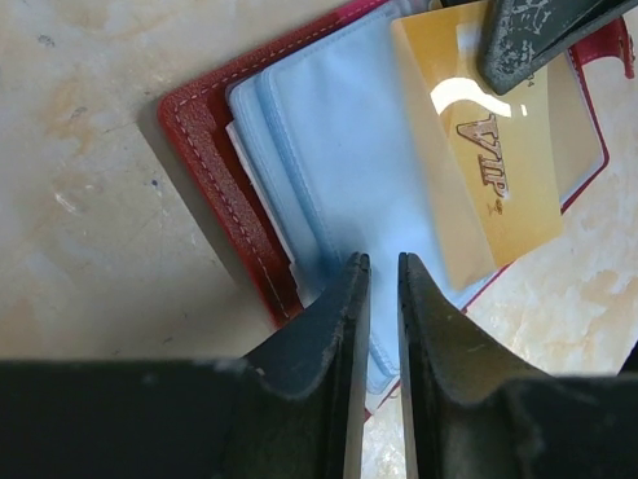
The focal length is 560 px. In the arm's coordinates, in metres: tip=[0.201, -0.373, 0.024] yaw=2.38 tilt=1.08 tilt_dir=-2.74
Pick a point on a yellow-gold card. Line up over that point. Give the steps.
Yellow-gold card: at (496, 139)
Spot straight below the gripper: (350, 264)
Gap right in the picture ≈ 0.046 m
Gap up in the picture ≈ 0.039 m
Picture right, in the arm's axes = (cos(yaw), sin(yaw)) = (cos(2.38), sin(2.38)) = (-0.724, 0.690)
Picture up, in the arm's axes = (-sin(yaw), cos(yaw)) = (-0.690, -0.724)
Move = gap right × picture right + gap up × picture up = 0.046 × (-0.724, 0.690) + 0.039 × (-0.690, -0.724) = (-0.060, 0.004) m
New position = tip + move = (0.201, -0.373) + (-0.060, 0.004) = (0.141, -0.369) m
Distance to move = √((-0.060)² + 0.004²) = 0.060 m
Already lined up (within 0.02 m)? 0.060 ≥ 0.02, so no
